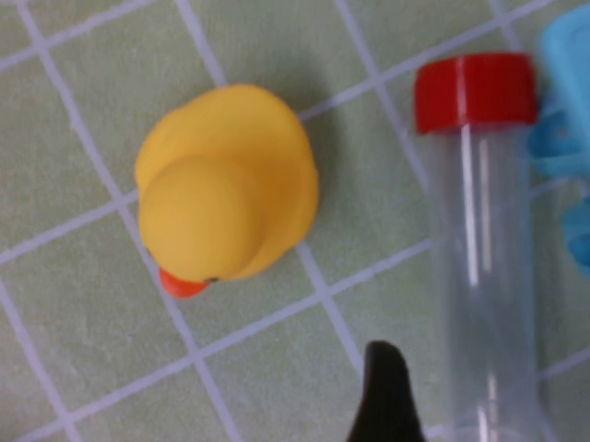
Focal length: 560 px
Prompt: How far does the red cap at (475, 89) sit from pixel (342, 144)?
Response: 38 millimeters

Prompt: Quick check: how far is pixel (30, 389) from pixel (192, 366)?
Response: 44 millimeters

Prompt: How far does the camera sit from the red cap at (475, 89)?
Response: 139 millimeters

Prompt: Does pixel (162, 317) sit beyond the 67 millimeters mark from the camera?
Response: Yes

